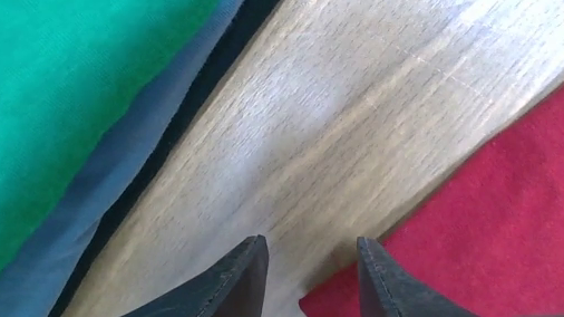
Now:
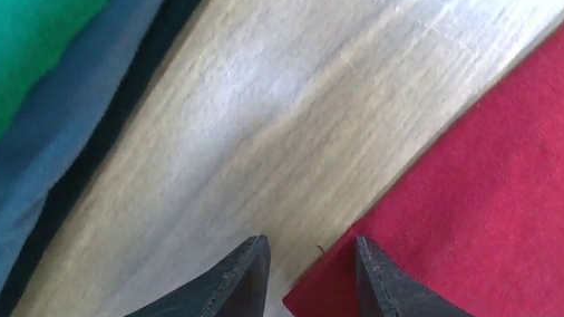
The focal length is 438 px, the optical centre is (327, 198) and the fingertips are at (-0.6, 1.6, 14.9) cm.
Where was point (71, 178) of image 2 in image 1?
[123, 202]
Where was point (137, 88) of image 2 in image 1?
[184, 123]
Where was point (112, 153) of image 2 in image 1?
[156, 178]
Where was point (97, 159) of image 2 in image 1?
[144, 185]
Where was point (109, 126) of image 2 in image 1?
[157, 157]
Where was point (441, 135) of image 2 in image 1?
[457, 168]
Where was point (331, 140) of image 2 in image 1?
[354, 173]
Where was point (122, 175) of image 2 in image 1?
[164, 197]
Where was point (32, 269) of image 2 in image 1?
[81, 278]
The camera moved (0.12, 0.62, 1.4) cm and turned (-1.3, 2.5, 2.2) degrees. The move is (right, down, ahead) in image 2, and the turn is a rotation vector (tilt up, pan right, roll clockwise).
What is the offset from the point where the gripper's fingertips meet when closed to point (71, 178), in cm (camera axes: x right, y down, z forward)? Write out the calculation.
In image 1: (123, 202)
Lens distortion: small
Corrected for the turn = (123, 202) rotated by (1.3, -2.5, -2.2) degrees = (99, 200)
Disparity in x = 99 - 71 = 28 px
Pixels from centre = 99 - 327 = -228 px
Depth = (focal length * move right - pixels from centre * move ahead) / disparity = (438 * 0.12 - (-228) * 1.4) / 28 = (52.56 - (-319.2)) / 28 = 371.76 / 28 = 13.3 cm
Right of the camera = (x - centre x) * depth / focal length = (71 - 327) * 13.3 / 438 = -7.8 cm
Down from the camera = (y - centre y) * depth / focal length = (178 - 198) * 13.3 / 438 = -0.6 cm
From the fingertips = (right, down, depth) - fingertips = (-7.8, -0.6, 13.3) - (-0.6, 1.6, 14.9) = (-7.2, -2.2, -1.6) cm
Between the fingers? no
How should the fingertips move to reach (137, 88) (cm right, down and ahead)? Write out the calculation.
In image 1: (184, 123)
Lens distortion: small
Corrected for the turn = (184, 123) rotated by (1.3, -2.5, -2.2) degrees = (159, 118)
Disparity in y = 118 - 88 = 30 px
Pixels from centre = 118 - 198 = -80 px
Depth = (focal length * move down - pixels from centre * move ahead) / disparity = (438 * 0.62 - (-80) * 1.4) / 30 = (271.56 - (-112)) / 30 = 383.56 / 30 = 12.8 cm
Right of the camera = (x - centre x) * depth / focal length = (137 - 327) * 12.8 / 438 = -5.6 cm
Down from the camera = (y - centre y) * depth / focal length = (88 - 198) * 12.8 / 438 = -3.2 cm
From the fingertips = (right, down, depth) - fingertips = (-5.6, -3.2, 12.8) - (-0.6, 1.6, 14.9) = (-5.0, -4.8, -2.1) cm
Between the fingers? no
